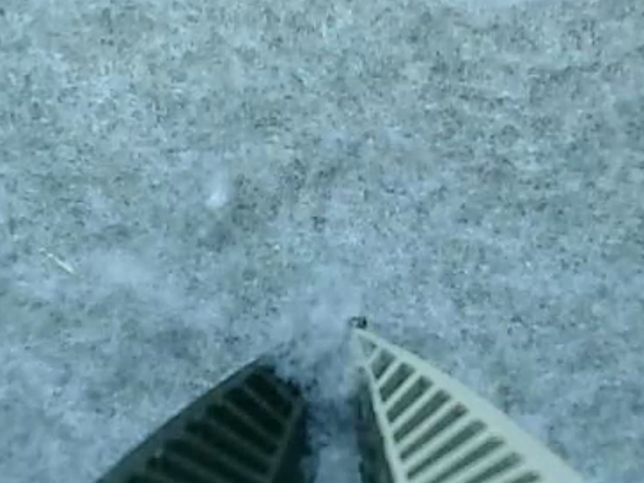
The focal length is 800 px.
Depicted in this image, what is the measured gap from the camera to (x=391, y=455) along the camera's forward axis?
0.317ft

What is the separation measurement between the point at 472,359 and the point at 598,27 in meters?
0.06

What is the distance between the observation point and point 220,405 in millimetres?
111

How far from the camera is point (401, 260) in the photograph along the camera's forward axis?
13.2cm

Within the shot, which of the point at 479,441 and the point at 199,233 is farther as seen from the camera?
the point at 199,233

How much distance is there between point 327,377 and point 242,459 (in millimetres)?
31

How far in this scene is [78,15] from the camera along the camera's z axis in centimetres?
14.4

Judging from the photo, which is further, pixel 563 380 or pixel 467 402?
pixel 563 380

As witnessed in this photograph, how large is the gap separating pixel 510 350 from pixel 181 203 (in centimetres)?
6.0

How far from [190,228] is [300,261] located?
0.02 m

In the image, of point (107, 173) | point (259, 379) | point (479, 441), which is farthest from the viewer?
point (107, 173)

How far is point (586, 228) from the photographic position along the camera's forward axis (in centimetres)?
12.7

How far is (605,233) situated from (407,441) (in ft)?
0.17

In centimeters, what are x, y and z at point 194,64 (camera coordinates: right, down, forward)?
(-2.2, -3.1, 14.0)

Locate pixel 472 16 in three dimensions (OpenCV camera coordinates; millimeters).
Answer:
(25, -38, 133)

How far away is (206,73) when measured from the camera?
140 mm

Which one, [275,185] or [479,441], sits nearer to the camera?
[479,441]

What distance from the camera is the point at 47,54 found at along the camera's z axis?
0.14 meters

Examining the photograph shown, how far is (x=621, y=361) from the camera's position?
0.411 feet

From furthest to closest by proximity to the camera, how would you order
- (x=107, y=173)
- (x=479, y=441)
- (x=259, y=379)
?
(x=107, y=173), (x=259, y=379), (x=479, y=441)

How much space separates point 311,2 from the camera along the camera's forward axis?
0.14 m

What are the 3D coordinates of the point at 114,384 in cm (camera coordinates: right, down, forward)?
(-3.5, 2.4, 13.8)

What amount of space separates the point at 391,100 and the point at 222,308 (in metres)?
0.04
